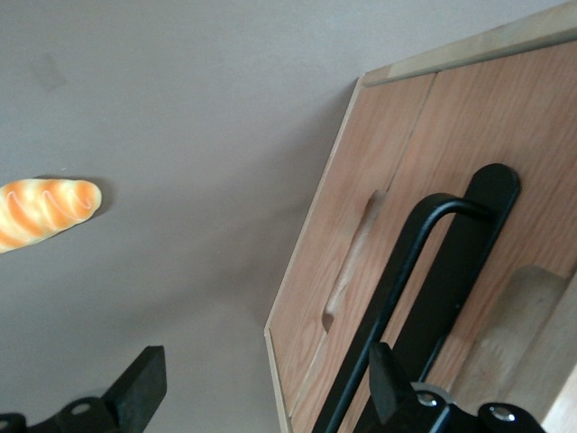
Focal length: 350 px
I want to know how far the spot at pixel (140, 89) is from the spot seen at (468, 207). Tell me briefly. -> My estimate is 32.2 cm.
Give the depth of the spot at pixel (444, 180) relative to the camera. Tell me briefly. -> Its depth is about 19.3 cm.
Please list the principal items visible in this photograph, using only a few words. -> Striped bread roll, wooden cabinet, black handle, gripper fingers
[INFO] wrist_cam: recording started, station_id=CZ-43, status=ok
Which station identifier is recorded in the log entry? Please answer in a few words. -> CZ-43
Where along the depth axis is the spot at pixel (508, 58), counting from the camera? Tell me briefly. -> It's 17.4 cm away.
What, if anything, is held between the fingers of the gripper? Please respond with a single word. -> Nothing
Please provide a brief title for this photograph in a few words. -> Bread Roll Beside a Wooden Cabinet
